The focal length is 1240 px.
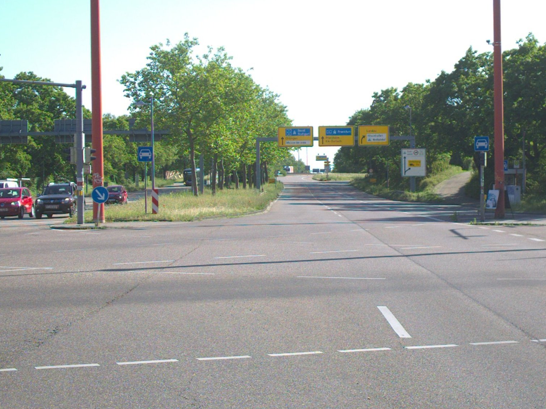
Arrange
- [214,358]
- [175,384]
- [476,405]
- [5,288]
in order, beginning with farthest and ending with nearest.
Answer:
[5,288] > [214,358] > [175,384] > [476,405]

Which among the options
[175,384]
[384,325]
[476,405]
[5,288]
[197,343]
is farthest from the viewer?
[5,288]

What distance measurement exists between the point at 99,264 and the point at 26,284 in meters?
4.46

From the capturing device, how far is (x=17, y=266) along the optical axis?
2290cm

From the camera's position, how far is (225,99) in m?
80.0

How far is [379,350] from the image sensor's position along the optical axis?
38.4ft

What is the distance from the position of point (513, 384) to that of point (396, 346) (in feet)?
7.66

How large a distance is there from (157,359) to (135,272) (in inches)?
405

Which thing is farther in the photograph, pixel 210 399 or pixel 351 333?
pixel 351 333

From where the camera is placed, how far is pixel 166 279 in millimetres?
19645

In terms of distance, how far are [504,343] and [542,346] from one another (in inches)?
14.6

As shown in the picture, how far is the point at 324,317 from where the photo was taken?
14.4 metres

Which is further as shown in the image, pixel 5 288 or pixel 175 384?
pixel 5 288

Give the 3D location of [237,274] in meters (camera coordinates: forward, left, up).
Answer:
(20.60, 0.58, -1.16)

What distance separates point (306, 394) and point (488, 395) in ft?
4.46

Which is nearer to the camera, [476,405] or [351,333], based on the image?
[476,405]

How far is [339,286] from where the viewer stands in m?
18.8

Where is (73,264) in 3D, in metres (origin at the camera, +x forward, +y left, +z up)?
(23.34, 3.75, -1.13)

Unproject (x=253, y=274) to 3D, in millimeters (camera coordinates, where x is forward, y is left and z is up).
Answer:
(20635, 319, -1160)

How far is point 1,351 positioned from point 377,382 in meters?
3.75

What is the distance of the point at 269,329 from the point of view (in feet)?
43.4

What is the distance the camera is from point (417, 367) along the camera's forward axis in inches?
417

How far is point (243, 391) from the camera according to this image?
31.0 feet
